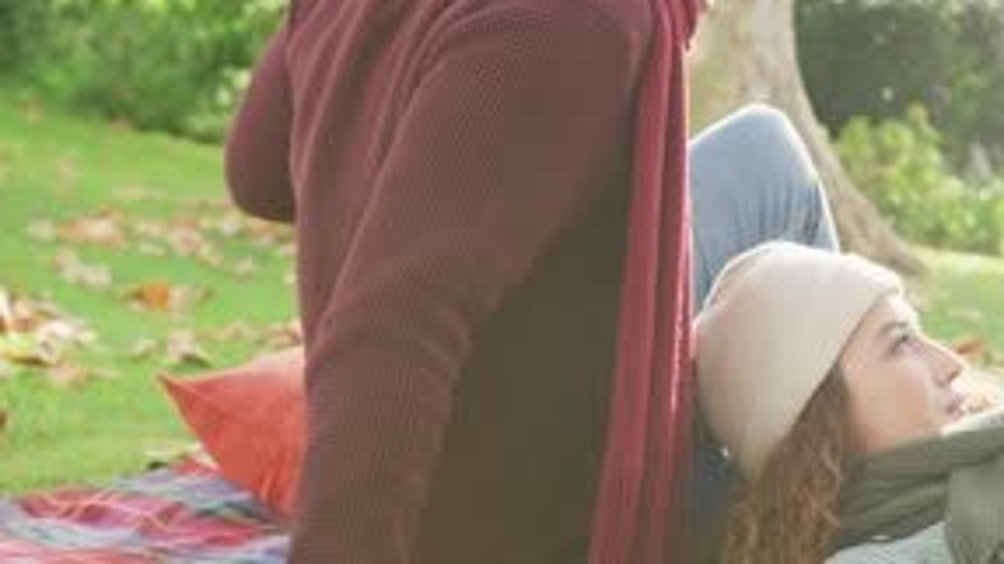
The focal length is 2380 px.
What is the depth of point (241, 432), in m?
4.09
